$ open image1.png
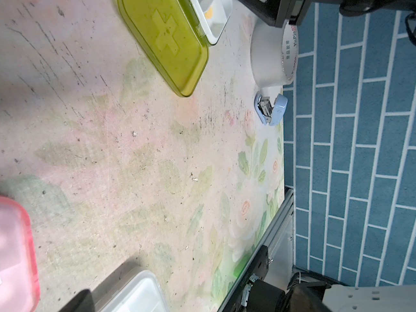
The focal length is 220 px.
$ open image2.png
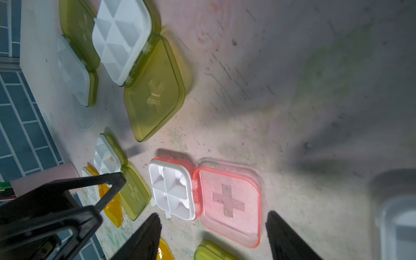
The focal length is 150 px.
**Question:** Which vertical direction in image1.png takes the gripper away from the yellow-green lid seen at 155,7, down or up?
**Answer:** down

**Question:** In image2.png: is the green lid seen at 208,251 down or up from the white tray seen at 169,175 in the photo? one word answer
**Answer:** down

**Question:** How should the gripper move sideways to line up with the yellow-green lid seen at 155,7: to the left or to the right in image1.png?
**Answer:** left

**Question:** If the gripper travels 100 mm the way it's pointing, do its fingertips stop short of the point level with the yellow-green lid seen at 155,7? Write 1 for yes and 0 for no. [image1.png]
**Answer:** 1

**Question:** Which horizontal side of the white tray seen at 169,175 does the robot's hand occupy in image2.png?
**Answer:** right

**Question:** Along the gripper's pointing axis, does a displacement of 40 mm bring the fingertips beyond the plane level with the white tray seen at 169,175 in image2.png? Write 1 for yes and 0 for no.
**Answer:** 0

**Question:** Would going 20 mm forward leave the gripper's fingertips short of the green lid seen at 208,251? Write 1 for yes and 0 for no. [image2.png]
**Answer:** 1

